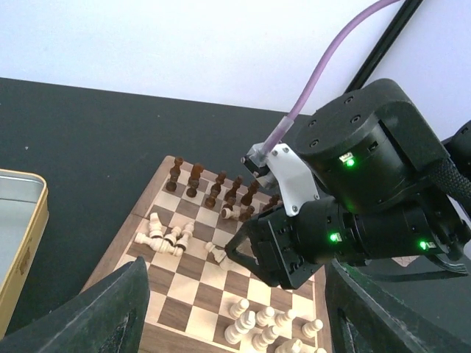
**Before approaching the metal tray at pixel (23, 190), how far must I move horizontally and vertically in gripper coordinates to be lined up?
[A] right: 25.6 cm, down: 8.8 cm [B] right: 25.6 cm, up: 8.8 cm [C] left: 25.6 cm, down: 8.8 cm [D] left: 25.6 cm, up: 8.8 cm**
[C] left: 25.6 cm, down: 8.8 cm

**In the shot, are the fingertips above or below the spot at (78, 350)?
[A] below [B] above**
[B] above

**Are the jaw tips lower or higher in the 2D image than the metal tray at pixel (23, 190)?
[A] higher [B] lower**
[B] lower

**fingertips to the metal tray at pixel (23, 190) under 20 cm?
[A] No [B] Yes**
[A] No

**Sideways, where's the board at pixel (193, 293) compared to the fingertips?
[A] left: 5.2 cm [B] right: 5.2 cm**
[A] left: 5.2 cm

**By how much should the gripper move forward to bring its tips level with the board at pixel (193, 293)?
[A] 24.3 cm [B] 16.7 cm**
[B] 16.7 cm

